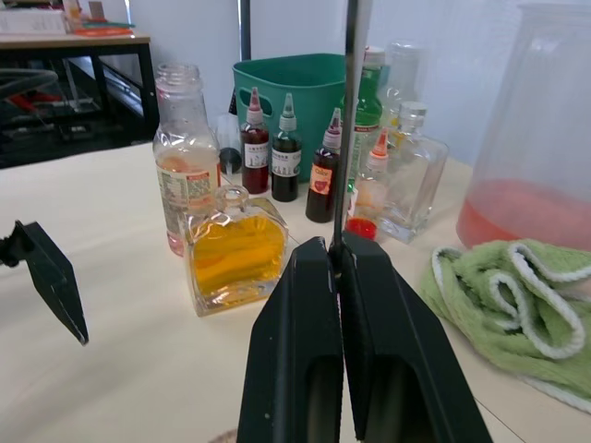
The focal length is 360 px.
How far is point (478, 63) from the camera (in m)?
0.683
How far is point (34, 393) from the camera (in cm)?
26.3
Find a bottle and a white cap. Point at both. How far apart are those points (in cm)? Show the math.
Bottle: at (186, 143), depth ≈ 34.5 cm
White cap: at (374, 57), depth ≈ 46.1 cm
Offset in the image plane ≈ 24.5 cm
Depth offset = 46.1 - 34.5 = 11.6 cm
Straight-line distance = √(offset in the image plane² + depth offset²) = √(24.5² + 11.6²) = 27.1 cm
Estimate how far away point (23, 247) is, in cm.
22.4
